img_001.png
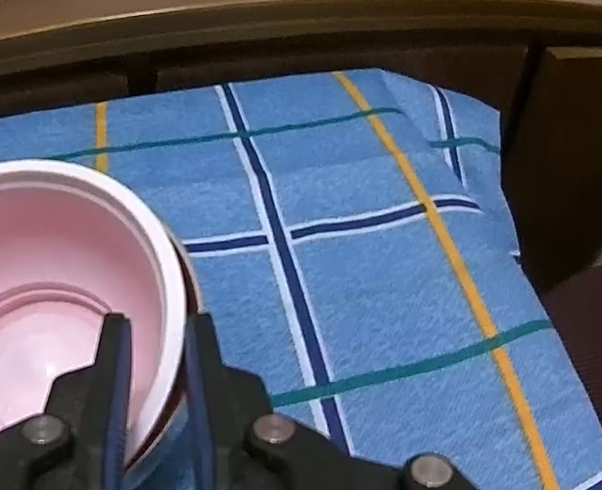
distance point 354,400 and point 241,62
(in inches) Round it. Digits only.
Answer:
10
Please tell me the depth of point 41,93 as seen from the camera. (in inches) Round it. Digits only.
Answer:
12
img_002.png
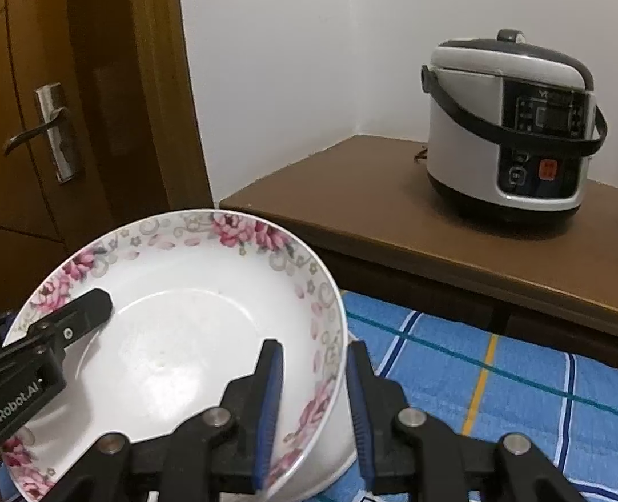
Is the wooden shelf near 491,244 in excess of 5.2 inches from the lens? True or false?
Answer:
True
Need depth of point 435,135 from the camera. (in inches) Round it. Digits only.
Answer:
14
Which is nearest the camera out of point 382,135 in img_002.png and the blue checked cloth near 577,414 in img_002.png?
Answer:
blue checked cloth near 577,414 in img_002.png
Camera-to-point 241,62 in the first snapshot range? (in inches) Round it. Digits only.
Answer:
13
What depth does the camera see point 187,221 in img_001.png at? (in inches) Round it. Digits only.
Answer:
9
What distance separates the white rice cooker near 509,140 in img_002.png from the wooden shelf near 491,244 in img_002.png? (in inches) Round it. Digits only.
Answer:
4
